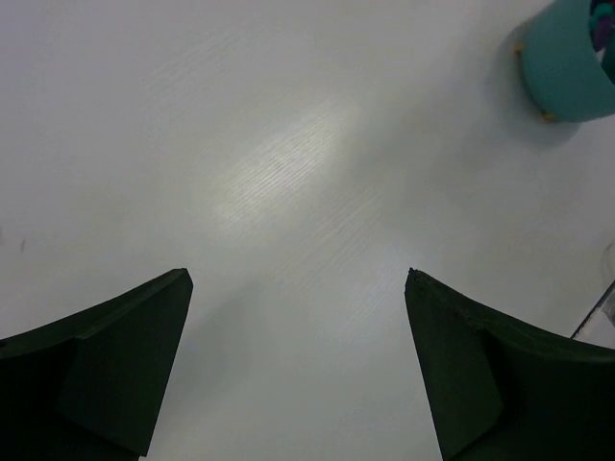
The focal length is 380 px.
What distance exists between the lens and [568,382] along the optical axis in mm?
56

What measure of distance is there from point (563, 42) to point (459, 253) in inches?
9.31

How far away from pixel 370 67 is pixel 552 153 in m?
0.261

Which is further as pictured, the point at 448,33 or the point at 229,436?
the point at 448,33

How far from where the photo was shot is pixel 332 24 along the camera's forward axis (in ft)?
1.235

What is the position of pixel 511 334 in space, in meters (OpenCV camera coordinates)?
(0.044, 0.022, 0.081)

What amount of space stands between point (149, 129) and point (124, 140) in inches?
0.89

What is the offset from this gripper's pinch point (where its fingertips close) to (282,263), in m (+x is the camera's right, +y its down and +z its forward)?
(-0.021, 0.012, 0.204)

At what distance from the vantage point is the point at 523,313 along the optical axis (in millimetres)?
443

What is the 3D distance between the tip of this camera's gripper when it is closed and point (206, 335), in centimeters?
21.3

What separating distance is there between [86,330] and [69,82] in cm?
29.8

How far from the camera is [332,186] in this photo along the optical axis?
1.218ft

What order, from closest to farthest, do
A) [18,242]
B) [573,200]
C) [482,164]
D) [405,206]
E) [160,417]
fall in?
[18,242], [160,417], [405,206], [482,164], [573,200]

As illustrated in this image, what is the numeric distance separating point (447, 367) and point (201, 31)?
1.137 ft

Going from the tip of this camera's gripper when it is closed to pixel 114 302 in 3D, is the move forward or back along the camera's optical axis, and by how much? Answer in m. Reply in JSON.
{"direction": "back", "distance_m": 0.043}

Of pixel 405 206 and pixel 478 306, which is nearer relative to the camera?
pixel 478 306

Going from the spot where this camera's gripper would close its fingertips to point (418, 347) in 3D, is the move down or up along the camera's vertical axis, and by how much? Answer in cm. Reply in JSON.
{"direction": "down", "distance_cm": 2.2}

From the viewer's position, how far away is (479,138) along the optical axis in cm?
43.0

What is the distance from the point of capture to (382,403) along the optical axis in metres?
0.382

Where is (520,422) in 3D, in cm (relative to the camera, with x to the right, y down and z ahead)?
(3.9, 3.5, 6.9)

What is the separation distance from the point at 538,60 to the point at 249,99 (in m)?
0.318

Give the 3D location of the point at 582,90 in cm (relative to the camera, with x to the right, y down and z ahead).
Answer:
(28.4, -14.7, 39.0)

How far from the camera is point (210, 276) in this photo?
333 millimetres

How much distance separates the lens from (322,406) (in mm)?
362

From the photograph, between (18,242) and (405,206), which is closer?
(18,242)

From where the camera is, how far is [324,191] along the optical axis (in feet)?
1.209

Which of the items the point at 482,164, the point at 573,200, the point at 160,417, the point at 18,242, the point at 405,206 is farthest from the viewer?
the point at 573,200
